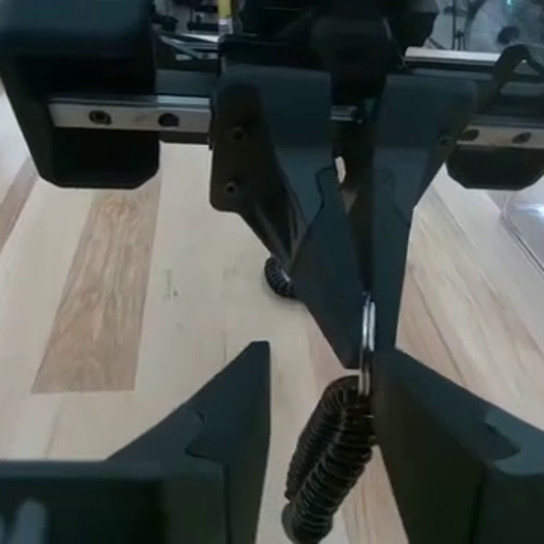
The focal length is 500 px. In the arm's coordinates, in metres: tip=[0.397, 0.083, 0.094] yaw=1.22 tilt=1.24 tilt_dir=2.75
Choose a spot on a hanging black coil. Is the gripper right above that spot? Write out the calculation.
Hanging black coil: pixel (331, 443)
Spot straight below the gripper: (310, 412)
Offset right in the picture ~ 0.005 m
Offset up in the picture ~ -0.008 m
Picture right, in the arm's axes = (cos(yaw), sin(yaw)) = (cos(1.22), sin(1.22)) = (0.344, 0.939)
Picture up, in the arm's axes = (-sin(yaw), cos(yaw)) = (-0.939, 0.344)
Move = offset right * picture right + offset up * picture up = 0.005 * (0.344, 0.939) + (-0.008) * (-0.939, 0.344) = (0.009, 0.002) m
Target = tip + move = (0.397, 0.083) + (0.009, 0.002) = (0.406, 0.085) m
Distance to move = sqrt(0.009**2 + 0.002**2) = 0.009 m
Lined up (within 0.02 m)? 0.009 < 0.02, so yes
